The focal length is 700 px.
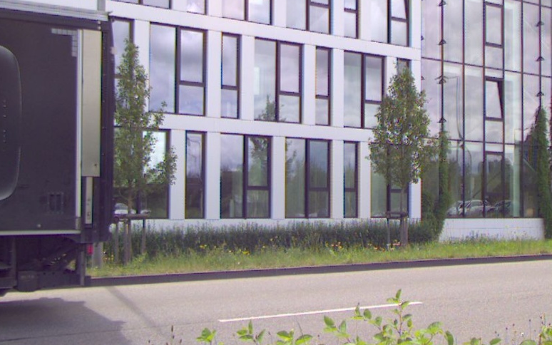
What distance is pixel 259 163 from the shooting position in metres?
31.0

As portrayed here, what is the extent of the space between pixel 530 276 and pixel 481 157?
2277 cm

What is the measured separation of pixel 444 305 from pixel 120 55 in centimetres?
493

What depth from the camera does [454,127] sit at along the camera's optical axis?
38784 millimetres

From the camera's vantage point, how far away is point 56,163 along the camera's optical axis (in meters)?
7.87

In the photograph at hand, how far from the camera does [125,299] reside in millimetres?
8883

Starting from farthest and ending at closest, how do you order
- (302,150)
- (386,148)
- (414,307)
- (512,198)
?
(512,198) → (302,150) → (386,148) → (414,307)

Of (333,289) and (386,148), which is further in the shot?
(386,148)

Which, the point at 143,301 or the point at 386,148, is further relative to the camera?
the point at 386,148

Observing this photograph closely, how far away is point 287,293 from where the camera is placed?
31.8 feet

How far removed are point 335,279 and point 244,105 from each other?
15.4 meters

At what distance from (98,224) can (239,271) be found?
4356mm

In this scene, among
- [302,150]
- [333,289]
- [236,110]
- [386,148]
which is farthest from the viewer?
[302,150]

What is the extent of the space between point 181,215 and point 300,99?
6.50 meters

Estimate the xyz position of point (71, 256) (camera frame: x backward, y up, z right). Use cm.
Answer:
(-820, -94, -236)

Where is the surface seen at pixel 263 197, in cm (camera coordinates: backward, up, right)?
(-2636, -93, -43)

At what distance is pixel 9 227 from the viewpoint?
25.0 feet

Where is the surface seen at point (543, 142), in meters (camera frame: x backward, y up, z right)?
(-35.76, 1.45, 13.74)

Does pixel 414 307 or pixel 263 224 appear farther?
pixel 263 224

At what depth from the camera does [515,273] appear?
39.4 ft

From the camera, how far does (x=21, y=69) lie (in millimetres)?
7583

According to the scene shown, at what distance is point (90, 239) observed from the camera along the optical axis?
28.0 feet

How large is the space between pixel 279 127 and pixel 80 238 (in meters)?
18.5
